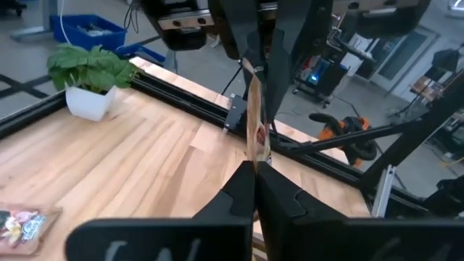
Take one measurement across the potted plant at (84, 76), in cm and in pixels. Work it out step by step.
True size ≈ 11.4 cm
Opposite edges: (66, 98), (107, 51)
Size in pixels = sqrt((107 - 66)^2 + (98 - 51)^2) = 62 px
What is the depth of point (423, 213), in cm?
66.3
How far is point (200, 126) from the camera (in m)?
0.58
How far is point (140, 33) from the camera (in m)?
3.10
